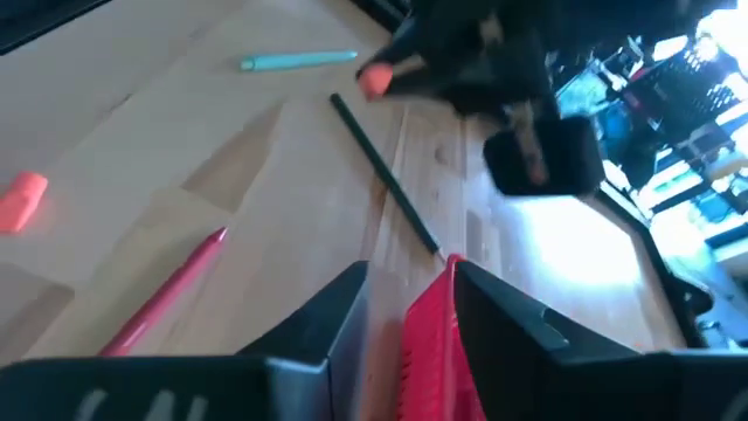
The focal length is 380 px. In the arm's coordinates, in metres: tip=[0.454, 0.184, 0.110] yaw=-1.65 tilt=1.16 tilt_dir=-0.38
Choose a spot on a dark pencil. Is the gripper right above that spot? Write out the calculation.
Dark pencil: pixel (393, 186)
Going straight down, the gripper lands at: (271, 378)
Offset right in the image: about 0.071 m
Offset up in the image: about 0.162 m
Image right, in the arm's axes = (cos(yaw), sin(yaw)) = (cos(-1.65), sin(-1.65)) = (-0.079, -0.997)
Image up, in the arm's axes = (-sin(yaw), cos(yaw)) = (0.997, -0.079)
Move = offset right * image right + offset up * image up = 0.071 * (-0.079, -0.997) + 0.162 * (0.997, -0.079) = (0.156, -0.084) m
New position = tip + move = (0.454, 0.184) + (0.156, -0.084) = (0.610, 0.100) m
Length of the move = sqrt(0.156^2 + (-0.084)^2) = 0.177 m
Lined up (within 0.02 m)? 0.177 >= 0.02, so no
